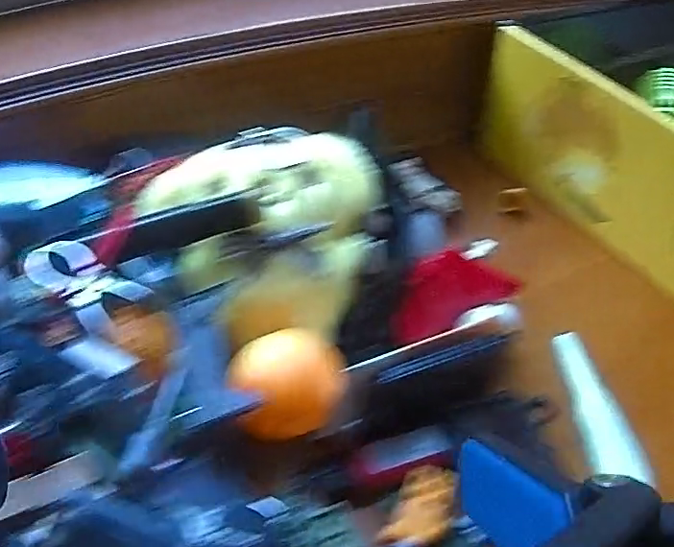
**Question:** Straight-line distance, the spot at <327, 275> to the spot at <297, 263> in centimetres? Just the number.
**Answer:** 1.3

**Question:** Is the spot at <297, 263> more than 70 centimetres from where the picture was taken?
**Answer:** no

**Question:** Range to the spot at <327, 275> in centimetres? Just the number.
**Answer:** 28.0

